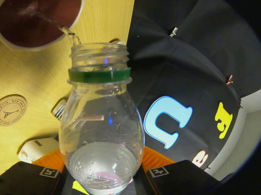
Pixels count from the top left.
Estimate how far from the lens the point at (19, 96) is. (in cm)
It's about 17cm away.
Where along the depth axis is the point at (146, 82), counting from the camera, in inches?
29in, roughly.
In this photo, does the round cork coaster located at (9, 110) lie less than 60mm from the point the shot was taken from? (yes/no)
No.
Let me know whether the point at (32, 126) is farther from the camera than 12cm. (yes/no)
Yes.
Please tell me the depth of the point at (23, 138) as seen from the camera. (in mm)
243mm, roughly.
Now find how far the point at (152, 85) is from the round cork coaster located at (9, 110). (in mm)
Roughly 737mm.
